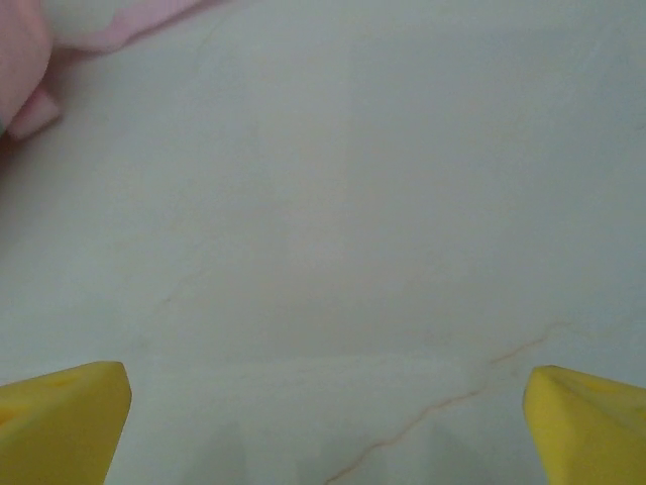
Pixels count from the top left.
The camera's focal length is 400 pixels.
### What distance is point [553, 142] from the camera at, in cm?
19.3 centimeters.

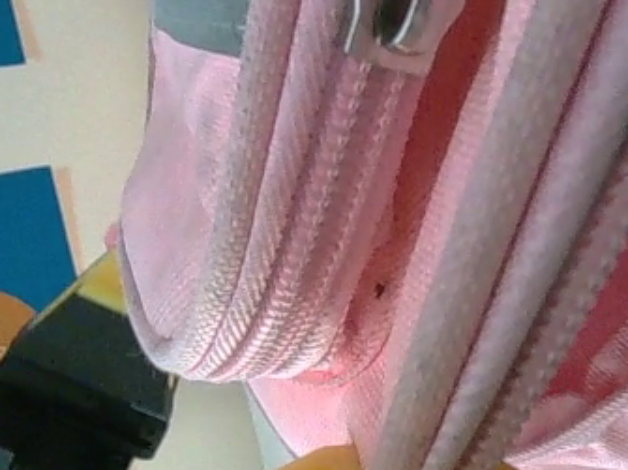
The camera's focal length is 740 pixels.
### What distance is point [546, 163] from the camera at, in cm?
5.9 centimeters.

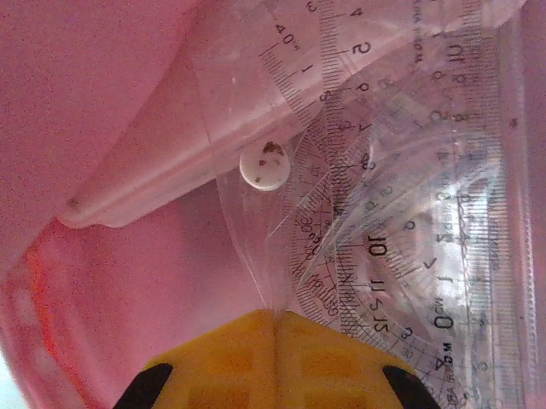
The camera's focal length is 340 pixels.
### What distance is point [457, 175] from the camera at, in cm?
9.3 centimeters.

